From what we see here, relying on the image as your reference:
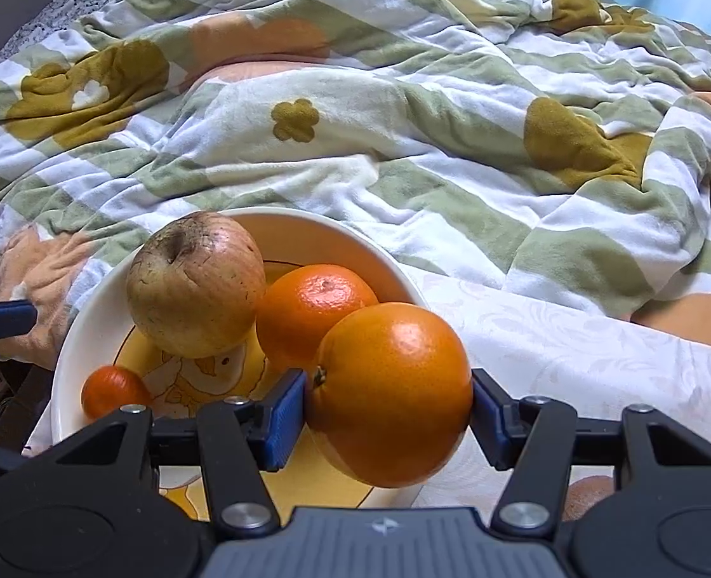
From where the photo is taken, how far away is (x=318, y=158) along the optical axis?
580 mm

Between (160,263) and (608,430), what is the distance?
19.0 cm

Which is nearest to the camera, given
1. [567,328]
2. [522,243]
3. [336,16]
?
[567,328]

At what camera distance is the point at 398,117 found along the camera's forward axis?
0.57 metres

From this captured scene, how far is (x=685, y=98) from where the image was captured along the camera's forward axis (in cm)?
53.7

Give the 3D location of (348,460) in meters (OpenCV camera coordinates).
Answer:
(-0.002, 0.045, 0.119)

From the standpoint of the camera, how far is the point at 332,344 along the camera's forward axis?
4.87 inches

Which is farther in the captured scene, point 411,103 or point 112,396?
point 411,103

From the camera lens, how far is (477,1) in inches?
28.14

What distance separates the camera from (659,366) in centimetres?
22.2

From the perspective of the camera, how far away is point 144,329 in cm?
20.6

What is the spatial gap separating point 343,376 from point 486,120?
51.1cm

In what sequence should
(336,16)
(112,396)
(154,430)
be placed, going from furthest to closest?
(336,16), (112,396), (154,430)

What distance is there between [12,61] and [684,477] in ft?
3.35

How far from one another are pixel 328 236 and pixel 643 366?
18.5 cm

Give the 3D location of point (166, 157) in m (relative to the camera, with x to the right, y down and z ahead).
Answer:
(-0.265, -0.180, 0.605)

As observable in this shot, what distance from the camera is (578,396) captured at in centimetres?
21.4

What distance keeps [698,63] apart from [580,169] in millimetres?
453

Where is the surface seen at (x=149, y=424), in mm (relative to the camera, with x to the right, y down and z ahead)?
(-42, 28, 87)

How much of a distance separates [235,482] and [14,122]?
840 millimetres

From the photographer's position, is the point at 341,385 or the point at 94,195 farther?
the point at 94,195

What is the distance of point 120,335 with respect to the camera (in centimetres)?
24.2

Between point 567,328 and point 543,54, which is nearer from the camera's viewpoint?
point 567,328
